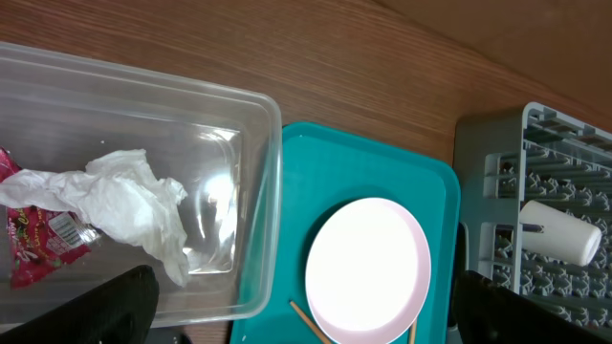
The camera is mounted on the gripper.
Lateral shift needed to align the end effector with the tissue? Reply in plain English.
Best guess: 6.3 inches left.
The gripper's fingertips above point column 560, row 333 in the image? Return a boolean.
True.
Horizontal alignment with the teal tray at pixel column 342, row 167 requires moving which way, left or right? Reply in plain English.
Right!
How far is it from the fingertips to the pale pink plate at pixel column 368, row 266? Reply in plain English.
13.2 inches away.
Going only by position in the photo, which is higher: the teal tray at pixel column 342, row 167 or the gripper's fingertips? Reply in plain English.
In the photo, the teal tray at pixel column 342, row 167 appears higher than the gripper's fingertips.
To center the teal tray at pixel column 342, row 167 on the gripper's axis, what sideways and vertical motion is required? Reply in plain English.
You'd move 1.8 inches right and 3.9 inches down.
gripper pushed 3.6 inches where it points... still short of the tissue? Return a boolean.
True
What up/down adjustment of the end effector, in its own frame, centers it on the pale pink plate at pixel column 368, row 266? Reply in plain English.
It's 8.6 inches down in the gripper's frame.
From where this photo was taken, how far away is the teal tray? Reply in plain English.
Roughly 16.0 inches from the viewpoint.
